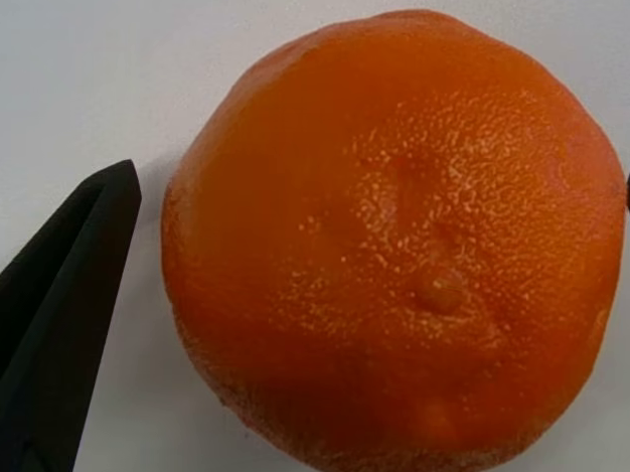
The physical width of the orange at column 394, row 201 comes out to 6.3 cm.
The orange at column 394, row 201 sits 7.7 cm from the camera.
